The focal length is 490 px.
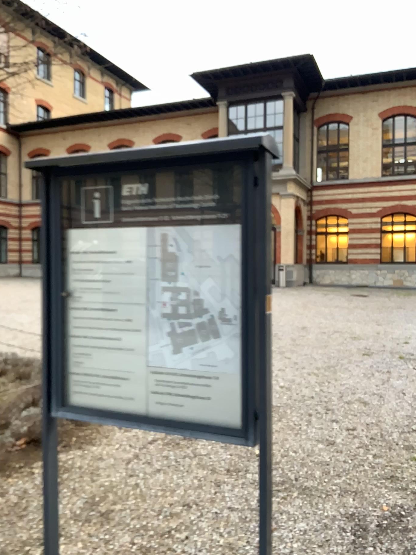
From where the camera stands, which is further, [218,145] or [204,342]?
[204,342]

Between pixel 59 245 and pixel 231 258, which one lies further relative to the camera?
pixel 59 245

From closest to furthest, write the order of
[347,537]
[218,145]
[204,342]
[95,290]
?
[218,145] < [204,342] < [95,290] < [347,537]

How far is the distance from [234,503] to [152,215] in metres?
1.96

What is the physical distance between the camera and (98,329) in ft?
7.06

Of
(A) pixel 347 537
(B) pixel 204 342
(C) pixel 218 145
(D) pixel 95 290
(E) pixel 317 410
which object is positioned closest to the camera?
(C) pixel 218 145

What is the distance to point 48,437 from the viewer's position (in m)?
2.24

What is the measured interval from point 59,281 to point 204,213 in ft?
2.51

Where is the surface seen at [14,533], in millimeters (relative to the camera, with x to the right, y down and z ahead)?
(-1063, 1402, 2691)

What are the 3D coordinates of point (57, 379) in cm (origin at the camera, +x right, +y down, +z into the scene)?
(-69, 46, 223)

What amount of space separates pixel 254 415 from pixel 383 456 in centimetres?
233

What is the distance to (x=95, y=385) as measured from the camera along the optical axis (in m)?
2.16

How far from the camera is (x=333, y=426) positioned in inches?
171

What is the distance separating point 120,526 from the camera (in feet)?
9.09

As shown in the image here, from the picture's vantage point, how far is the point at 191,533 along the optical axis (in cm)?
272

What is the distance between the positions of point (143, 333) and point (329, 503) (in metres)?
1.86

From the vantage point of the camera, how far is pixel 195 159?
1.89 m

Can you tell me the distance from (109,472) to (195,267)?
2.12 meters

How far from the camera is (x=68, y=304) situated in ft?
7.23

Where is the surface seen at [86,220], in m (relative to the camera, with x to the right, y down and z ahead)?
(-0.54, -0.25, 2.17)

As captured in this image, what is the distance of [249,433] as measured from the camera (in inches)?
74.1

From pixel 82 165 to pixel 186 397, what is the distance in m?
1.08

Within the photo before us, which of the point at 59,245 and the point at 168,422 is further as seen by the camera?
the point at 59,245
